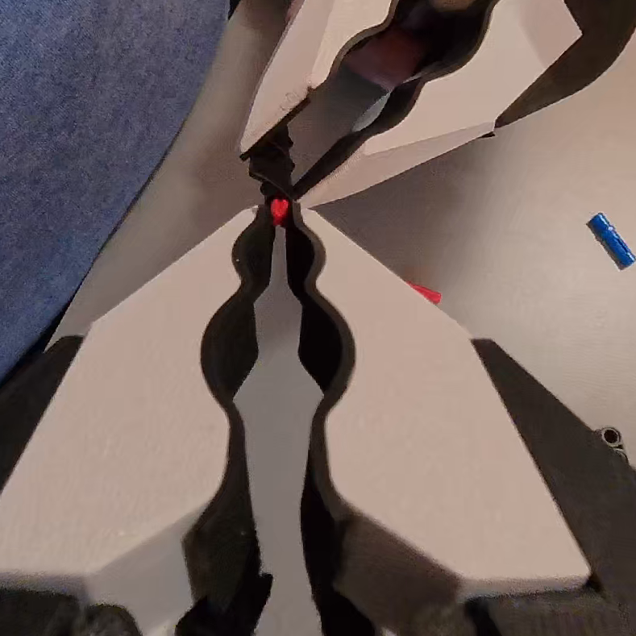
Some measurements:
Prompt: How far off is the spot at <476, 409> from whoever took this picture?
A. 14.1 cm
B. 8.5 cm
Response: B

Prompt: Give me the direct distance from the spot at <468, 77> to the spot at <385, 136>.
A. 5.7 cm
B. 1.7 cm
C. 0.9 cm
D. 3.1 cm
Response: D

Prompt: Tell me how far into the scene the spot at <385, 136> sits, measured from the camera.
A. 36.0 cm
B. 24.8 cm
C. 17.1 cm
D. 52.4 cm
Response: C

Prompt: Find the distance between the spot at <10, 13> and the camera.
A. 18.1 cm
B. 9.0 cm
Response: A

